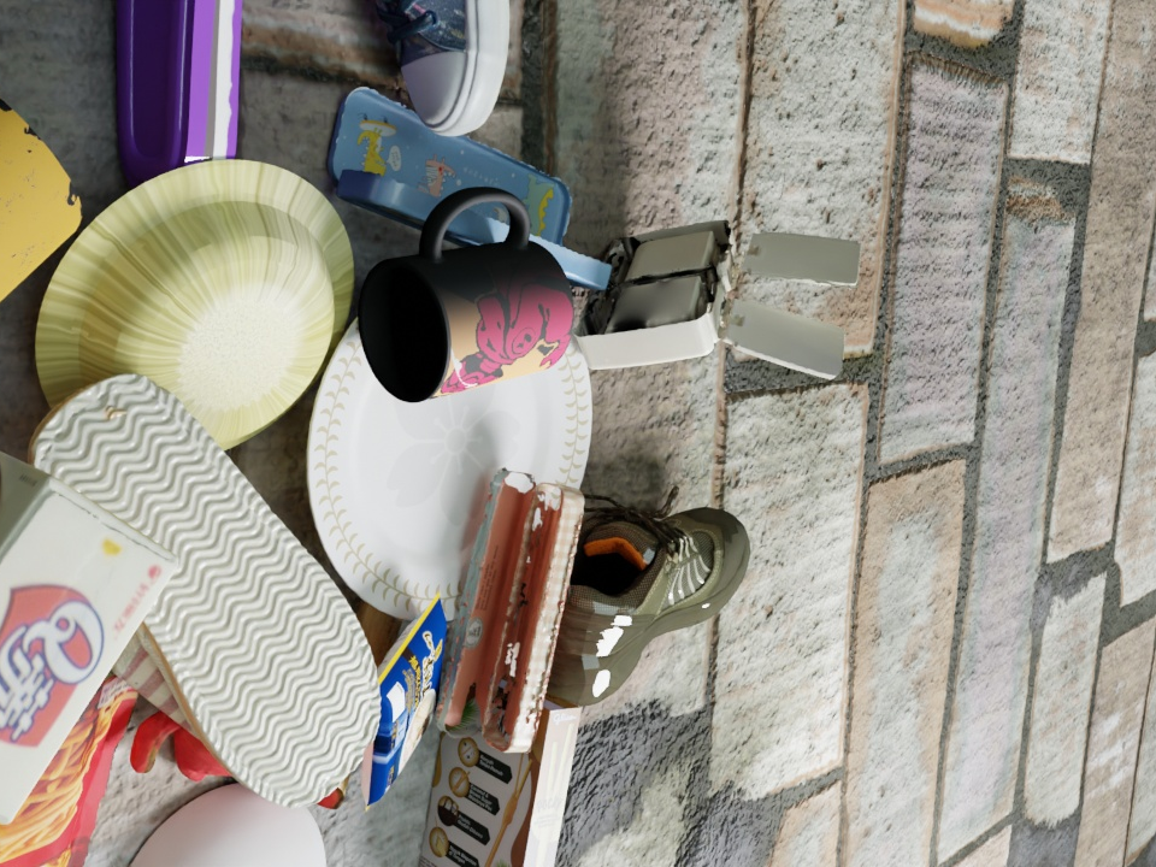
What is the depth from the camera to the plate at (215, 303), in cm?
58.6
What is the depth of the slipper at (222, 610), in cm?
58.2
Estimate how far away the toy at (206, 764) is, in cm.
64.6
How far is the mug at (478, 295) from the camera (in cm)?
63.8
